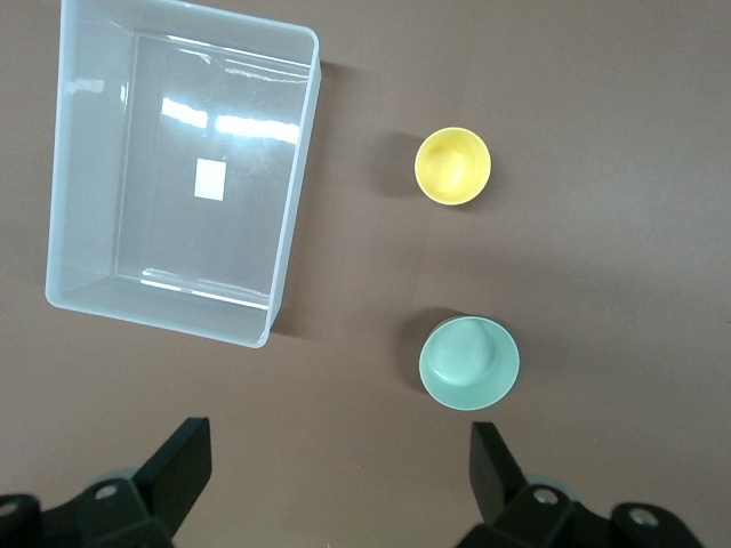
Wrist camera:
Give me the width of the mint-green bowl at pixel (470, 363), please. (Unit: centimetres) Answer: Maybe 12.3 centimetres.
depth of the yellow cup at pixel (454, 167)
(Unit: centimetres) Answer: I'd estimate 52.5 centimetres.
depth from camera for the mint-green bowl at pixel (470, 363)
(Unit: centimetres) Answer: Its depth is about 57.7 centimetres.
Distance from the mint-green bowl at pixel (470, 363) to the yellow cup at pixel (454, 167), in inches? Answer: Around 9.9 inches.
